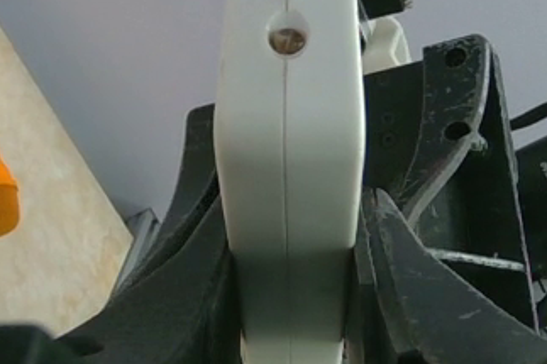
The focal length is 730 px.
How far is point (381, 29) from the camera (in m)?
0.29
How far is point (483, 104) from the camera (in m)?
0.23
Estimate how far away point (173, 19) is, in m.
0.79
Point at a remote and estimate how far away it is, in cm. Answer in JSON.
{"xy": [288, 144], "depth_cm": 9.4}
